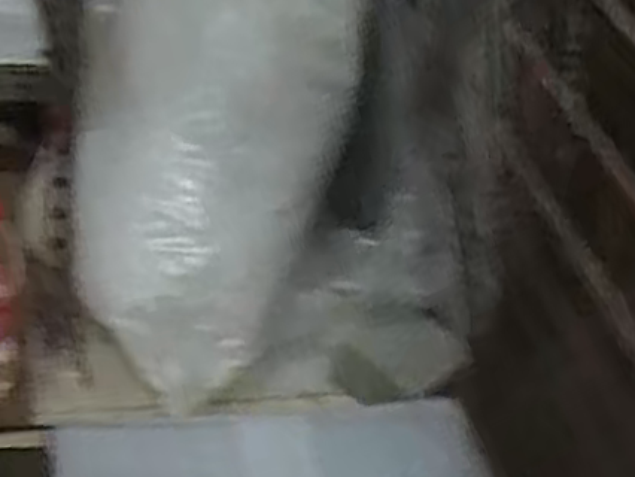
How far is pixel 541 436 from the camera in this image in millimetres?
1099

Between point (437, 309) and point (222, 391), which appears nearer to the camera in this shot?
point (222, 391)

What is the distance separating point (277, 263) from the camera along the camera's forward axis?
128.1 cm

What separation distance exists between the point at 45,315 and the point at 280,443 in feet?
1.319

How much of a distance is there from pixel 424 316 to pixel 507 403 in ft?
0.988

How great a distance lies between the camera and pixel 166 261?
47.57 inches

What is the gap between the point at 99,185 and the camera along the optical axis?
1.216 m

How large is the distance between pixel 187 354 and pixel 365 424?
252 millimetres

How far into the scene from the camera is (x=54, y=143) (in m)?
1.369

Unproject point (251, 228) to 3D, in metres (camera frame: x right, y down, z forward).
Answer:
(-0.088, -0.013, 1.259)

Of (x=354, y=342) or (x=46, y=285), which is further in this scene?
(x=354, y=342)

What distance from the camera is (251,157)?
1290 millimetres

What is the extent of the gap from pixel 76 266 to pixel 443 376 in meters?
0.561

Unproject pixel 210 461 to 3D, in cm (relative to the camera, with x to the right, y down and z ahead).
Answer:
(-11.5, 24.0, 101.6)

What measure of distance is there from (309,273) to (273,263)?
0.060 metres

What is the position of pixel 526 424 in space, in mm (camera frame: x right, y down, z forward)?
(237, 211, 1106)

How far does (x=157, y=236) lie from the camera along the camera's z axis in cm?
121.5

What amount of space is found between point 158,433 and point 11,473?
16.8cm

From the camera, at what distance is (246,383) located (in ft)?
4.151

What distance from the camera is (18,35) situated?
3.682 feet
